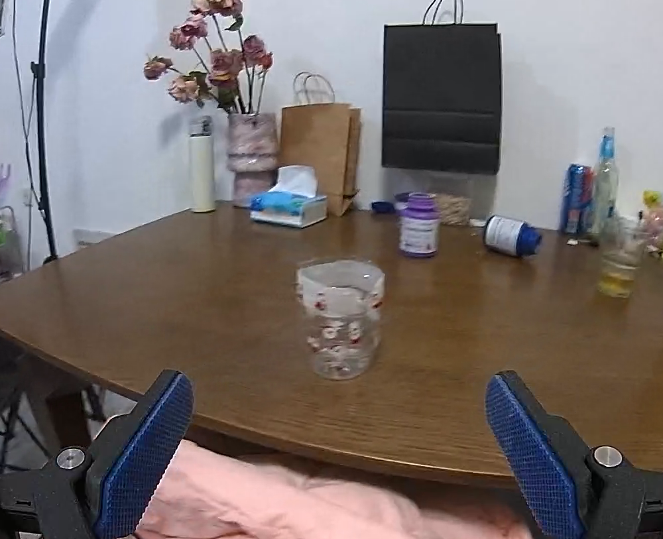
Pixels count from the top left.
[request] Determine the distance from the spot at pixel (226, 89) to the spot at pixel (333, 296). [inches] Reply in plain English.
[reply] Somewhere around 31.0 inches.
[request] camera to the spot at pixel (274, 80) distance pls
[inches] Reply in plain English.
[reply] Looks like 38.3 inches.
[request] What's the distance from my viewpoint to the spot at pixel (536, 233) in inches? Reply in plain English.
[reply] About 24.9 inches.
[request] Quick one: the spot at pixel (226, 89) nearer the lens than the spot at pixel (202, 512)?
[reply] no
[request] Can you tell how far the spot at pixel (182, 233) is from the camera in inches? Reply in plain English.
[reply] The camera is 30.7 inches from the spot at pixel (182, 233).
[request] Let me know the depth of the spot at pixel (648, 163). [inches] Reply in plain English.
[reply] Approximately 29.3 inches.
